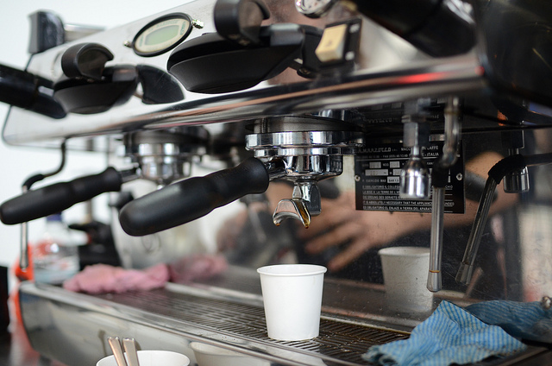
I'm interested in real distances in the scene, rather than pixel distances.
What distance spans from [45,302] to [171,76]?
483 mm

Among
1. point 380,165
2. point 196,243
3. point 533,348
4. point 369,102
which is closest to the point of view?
point 369,102

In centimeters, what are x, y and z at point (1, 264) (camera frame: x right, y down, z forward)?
(-54, 16, 101)

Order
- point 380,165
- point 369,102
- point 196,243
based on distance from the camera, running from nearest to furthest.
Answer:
point 369,102
point 380,165
point 196,243

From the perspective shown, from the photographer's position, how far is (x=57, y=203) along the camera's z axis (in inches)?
25.2

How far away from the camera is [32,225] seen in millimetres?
1142

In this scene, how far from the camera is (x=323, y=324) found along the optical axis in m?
0.66

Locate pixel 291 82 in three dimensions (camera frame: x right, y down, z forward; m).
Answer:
(0.01, -0.09, 0.45)

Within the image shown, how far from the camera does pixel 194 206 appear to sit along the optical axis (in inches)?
17.4

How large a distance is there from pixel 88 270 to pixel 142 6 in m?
0.59

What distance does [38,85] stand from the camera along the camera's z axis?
75cm

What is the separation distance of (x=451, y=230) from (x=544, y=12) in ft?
0.86

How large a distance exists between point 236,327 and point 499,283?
0.32 m

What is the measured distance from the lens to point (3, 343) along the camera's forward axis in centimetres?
87

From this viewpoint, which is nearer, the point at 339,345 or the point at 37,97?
the point at 339,345

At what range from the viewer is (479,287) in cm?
60

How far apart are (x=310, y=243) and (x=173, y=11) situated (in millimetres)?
372

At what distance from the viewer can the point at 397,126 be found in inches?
24.0

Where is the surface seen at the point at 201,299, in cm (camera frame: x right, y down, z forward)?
(-12, 19, 84)

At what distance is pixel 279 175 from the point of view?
21.9 inches

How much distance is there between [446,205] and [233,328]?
302 millimetres

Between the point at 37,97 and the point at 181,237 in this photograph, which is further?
the point at 181,237

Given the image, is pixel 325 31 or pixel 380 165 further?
pixel 380 165
